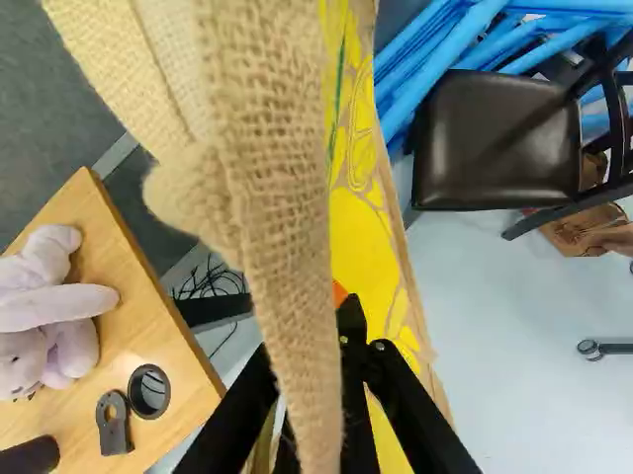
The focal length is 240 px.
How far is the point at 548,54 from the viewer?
2.750ft

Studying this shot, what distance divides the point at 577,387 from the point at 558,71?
1235 mm

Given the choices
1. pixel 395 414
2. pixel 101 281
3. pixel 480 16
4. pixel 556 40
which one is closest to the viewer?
pixel 395 414

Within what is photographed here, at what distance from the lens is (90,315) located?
416mm

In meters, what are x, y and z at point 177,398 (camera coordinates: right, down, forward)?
(-0.251, 0.260, 0.406)

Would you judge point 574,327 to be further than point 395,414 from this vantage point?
Yes

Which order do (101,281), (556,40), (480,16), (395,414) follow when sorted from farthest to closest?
(556,40)
(480,16)
(101,281)
(395,414)

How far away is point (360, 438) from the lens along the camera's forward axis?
0.281 ft

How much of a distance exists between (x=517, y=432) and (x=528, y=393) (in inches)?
5.91

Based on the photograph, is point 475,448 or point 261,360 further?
point 475,448

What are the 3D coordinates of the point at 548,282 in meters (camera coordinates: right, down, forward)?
(0.897, 0.144, 0.936)

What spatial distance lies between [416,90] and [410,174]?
1.523 ft

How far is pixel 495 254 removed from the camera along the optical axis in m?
0.99

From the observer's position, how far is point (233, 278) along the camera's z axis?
118.8 centimetres

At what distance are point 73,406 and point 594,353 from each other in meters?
1.51

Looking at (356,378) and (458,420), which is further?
(458,420)

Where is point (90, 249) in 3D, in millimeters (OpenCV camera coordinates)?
(-480, 5, 485)

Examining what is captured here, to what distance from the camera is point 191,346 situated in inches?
16.26

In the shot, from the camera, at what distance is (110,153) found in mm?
582

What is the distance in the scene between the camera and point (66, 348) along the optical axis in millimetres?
406

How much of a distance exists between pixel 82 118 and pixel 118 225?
0.831 ft

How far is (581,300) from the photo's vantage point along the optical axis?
35.64 inches

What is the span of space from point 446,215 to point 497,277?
0.33 meters
